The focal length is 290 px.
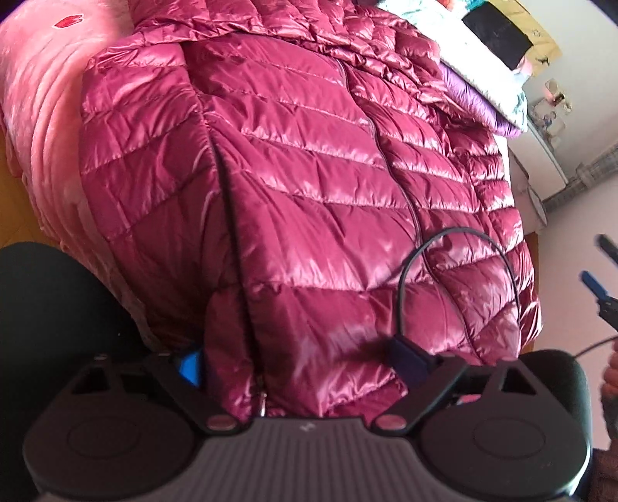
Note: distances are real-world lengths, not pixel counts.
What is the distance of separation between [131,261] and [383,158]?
20.0 centimetres

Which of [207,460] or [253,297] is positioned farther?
[253,297]

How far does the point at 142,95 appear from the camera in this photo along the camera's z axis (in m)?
0.14

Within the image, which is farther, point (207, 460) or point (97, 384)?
point (97, 384)

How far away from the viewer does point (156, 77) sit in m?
0.14

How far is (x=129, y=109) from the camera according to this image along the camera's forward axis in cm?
13.0

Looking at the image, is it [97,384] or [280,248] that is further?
[280,248]

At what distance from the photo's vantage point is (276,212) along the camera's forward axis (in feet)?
0.44

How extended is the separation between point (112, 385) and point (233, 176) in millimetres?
104

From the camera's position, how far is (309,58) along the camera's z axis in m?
0.21

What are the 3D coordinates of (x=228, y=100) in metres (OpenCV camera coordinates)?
(-0.048, -0.108, 0.153)

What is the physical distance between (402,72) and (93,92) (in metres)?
0.33

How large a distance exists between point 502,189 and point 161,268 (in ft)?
1.25

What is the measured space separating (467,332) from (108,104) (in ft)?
0.97

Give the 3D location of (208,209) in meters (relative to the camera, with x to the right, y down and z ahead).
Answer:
(-0.044, -0.029, 0.123)

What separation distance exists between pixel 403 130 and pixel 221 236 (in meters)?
0.22

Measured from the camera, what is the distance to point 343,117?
0.681 ft

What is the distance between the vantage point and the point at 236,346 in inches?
4.64

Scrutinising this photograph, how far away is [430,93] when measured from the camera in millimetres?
298

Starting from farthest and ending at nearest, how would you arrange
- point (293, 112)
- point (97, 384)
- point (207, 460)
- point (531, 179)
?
point (531, 179)
point (293, 112)
point (97, 384)
point (207, 460)

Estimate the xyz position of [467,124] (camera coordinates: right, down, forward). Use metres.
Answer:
(0.223, -0.203, 0.312)

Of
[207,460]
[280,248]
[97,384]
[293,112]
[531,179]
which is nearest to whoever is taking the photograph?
[207,460]

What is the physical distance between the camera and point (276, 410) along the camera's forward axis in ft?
0.39
